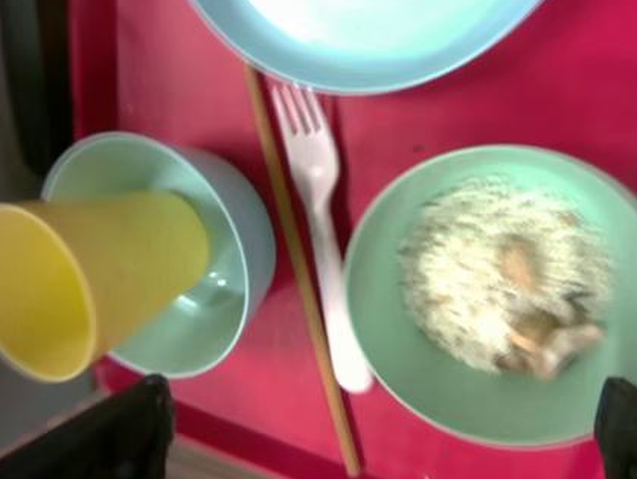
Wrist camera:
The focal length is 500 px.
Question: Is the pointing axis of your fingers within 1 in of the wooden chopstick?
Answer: no

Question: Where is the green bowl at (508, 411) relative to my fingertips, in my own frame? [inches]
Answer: right 2.0 in / down 3.5 in / forward 3.3 in

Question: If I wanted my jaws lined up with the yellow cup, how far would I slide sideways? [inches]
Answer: left 4.3 in

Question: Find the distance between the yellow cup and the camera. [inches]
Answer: 7.3 in

